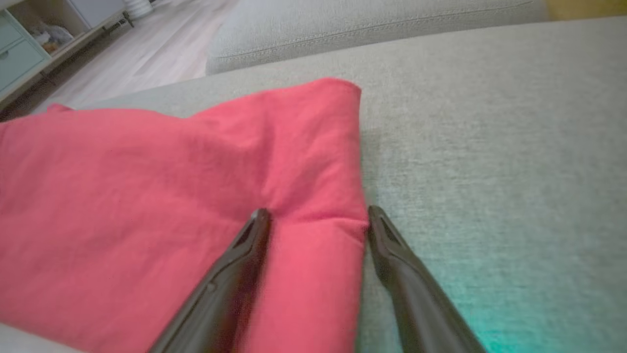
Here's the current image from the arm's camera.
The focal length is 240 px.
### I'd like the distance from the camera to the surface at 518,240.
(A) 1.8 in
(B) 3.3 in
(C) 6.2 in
B

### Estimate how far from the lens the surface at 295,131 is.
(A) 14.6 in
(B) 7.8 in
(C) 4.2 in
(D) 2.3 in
C

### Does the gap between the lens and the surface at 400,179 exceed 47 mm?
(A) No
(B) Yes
B

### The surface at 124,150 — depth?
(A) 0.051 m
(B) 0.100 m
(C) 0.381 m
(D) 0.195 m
B

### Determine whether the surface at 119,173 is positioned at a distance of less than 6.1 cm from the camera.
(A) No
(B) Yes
A

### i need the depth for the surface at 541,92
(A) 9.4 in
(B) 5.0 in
B

